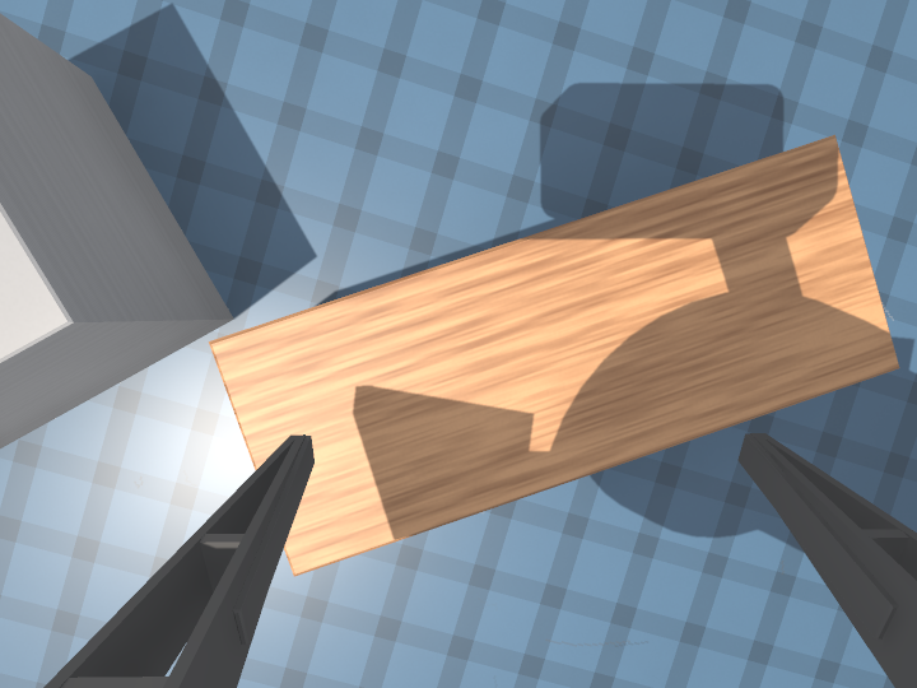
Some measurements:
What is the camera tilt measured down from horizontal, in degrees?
86
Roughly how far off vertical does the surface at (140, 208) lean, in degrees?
0
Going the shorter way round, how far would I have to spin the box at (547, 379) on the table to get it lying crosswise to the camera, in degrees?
18
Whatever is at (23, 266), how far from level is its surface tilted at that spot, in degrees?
0
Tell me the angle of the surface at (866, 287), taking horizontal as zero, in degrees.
0
